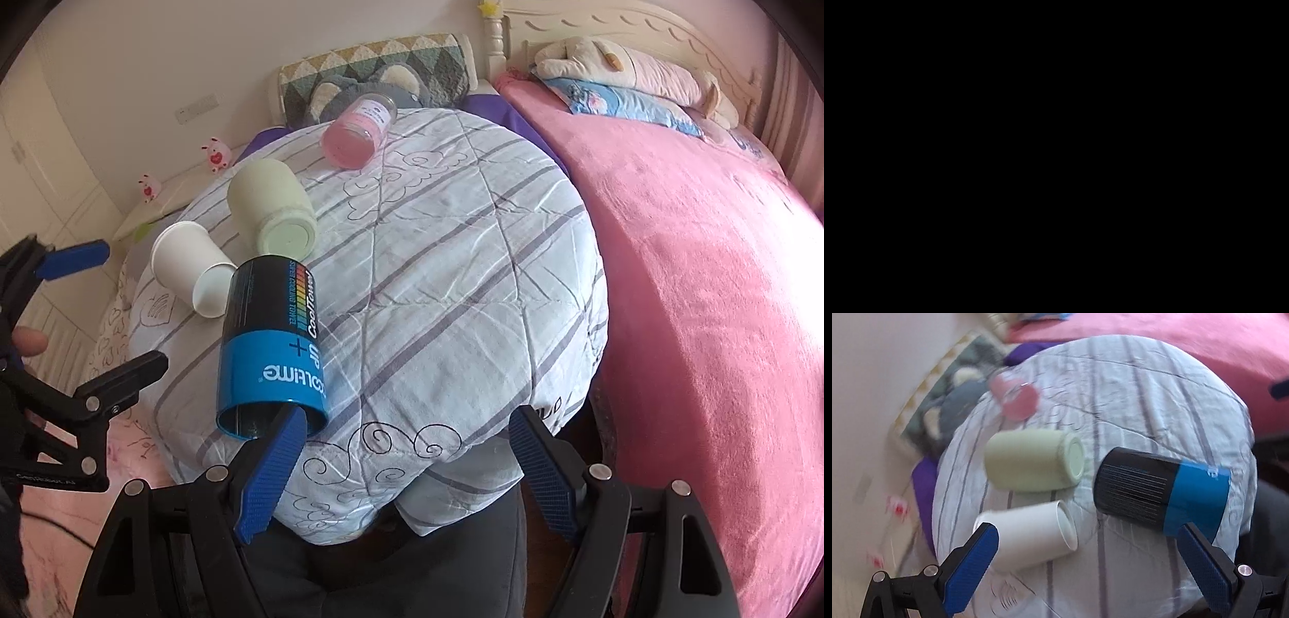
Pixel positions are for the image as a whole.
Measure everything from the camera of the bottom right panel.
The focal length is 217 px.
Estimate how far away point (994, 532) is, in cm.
10.8
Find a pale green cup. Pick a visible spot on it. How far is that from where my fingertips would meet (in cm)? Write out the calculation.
Where the fingertips would meet: at (1085, 518), depth ≈ 13.1 cm
Pale green cup: at (1035, 465), depth ≈ 22.3 cm
Ahead = object depth − fingertip depth = 22.3 − 13.1 = 9.2 cm
Right of the fingertips ≈ -5.3 cm
Down from the fingertips ≈ -3.2 cm
Distance = √(ahead² + right² + down²) = √(9.2² + (-5.3)² + (-3.2)²) = 11.1 cm
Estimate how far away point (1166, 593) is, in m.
0.162
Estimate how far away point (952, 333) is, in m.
0.885
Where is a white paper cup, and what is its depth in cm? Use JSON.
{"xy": [1028, 535], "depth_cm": 18.7}
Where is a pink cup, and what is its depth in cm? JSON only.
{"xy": [1016, 400], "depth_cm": 32.8}
